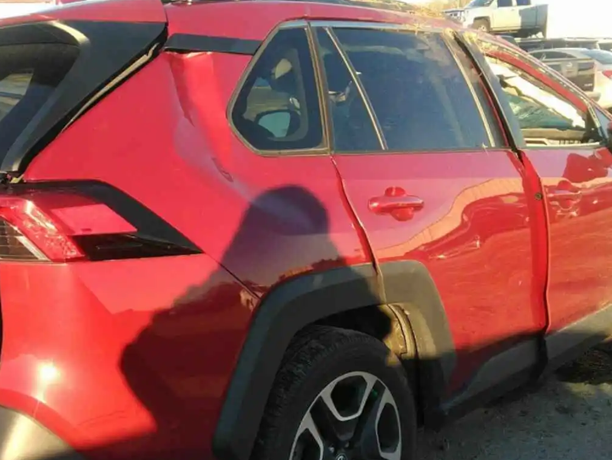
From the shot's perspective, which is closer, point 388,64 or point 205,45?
point 205,45

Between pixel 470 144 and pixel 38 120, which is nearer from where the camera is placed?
pixel 38 120

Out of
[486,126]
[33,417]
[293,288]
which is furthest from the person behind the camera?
[486,126]

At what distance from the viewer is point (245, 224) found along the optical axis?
222 cm

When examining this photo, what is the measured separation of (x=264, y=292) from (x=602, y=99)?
55.2 feet

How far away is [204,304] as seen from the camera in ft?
6.89

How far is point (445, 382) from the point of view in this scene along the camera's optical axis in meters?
2.99

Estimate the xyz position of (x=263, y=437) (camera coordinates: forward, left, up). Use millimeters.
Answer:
(2305, 119, -585)

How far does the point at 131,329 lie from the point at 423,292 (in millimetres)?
1162

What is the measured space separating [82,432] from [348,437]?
1.01 m

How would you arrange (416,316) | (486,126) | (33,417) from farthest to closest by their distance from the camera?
(486,126)
(416,316)
(33,417)

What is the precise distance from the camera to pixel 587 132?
4011 mm

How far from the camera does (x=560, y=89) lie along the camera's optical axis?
156 inches

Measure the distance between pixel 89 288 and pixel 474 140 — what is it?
72.2 inches

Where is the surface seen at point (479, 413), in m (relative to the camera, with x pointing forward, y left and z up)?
(4.02, -0.82, -0.88)

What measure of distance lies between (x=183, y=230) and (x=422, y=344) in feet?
3.85

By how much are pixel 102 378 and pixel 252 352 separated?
0.45 meters

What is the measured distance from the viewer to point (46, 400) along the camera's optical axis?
1.88 meters

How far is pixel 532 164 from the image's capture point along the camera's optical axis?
342 cm

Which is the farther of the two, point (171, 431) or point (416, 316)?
point (416, 316)

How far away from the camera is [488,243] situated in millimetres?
3090

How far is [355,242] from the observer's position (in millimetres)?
2551

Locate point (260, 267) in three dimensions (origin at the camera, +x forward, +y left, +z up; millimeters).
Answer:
(2242, 125, -101)
